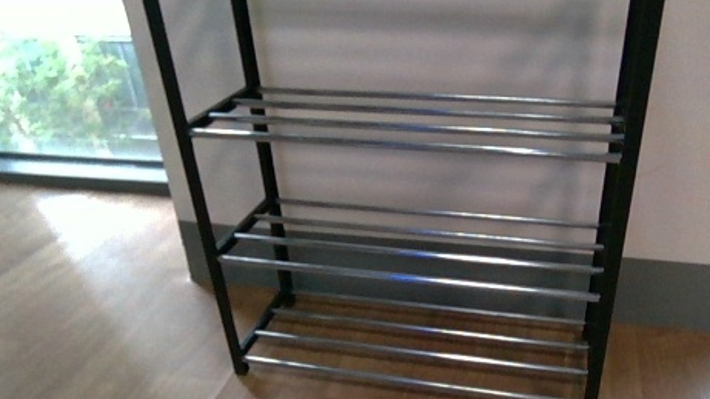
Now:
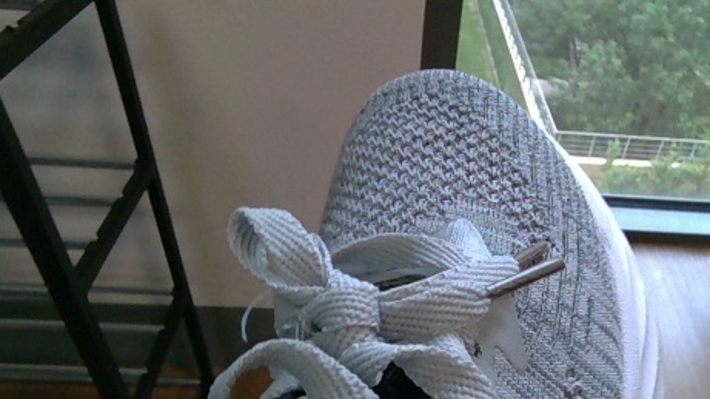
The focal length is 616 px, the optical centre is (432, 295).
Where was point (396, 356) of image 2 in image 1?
moved
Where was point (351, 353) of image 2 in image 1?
moved
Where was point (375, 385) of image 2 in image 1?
moved
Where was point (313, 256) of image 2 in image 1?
moved
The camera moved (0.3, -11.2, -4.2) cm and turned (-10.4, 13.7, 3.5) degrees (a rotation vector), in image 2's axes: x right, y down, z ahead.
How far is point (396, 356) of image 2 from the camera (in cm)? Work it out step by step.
In image 1: it moved, so can't triangulate
Estimated depth ≈ 8.7 cm
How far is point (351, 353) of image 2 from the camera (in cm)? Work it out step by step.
In image 1: it moved, so can't triangulate
Estimated depth ≈ 8.8 cm
